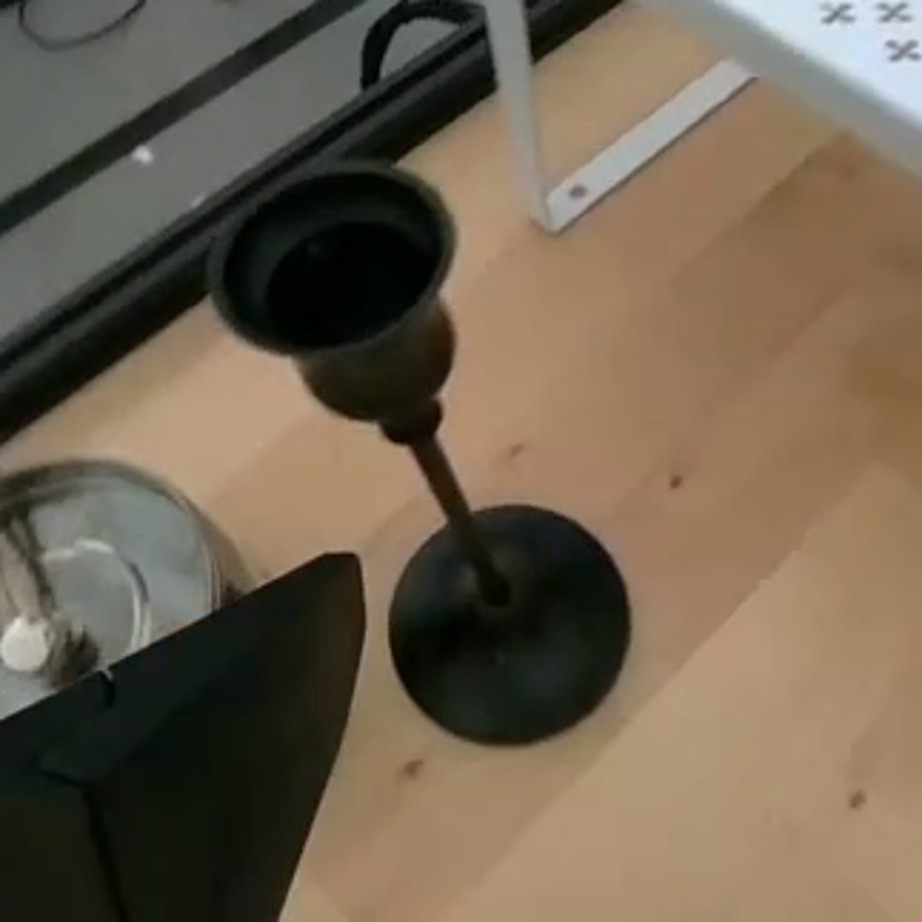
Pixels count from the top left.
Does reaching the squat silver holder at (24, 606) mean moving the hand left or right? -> left
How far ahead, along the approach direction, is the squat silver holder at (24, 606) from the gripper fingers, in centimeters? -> 6.5 centimeters
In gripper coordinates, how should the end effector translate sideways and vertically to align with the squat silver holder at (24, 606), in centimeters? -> left: 12.4 centimeters and down: 4.4 centimeters
